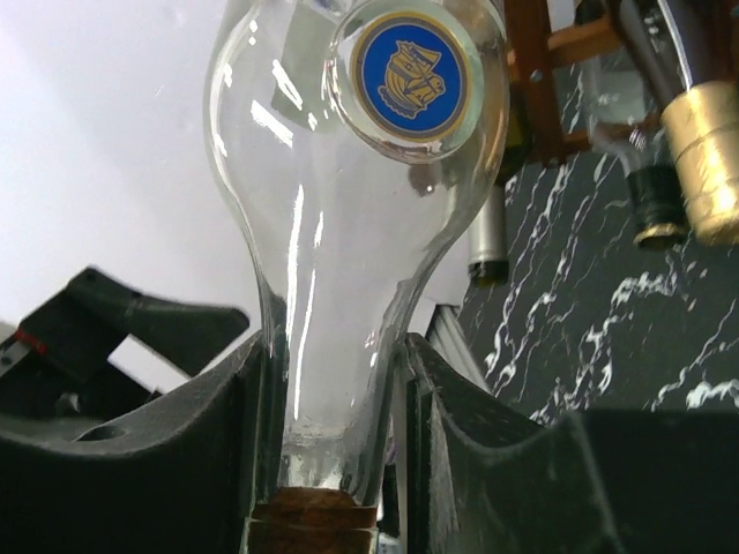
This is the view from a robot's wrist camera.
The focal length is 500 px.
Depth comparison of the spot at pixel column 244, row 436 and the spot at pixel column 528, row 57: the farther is the spot at pixel column 528, row 57.
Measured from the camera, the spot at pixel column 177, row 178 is 24 inches away.
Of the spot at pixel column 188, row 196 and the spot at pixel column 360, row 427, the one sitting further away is the spot at pixel column 188, row 196.
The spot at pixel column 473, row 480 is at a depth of 2 inches.
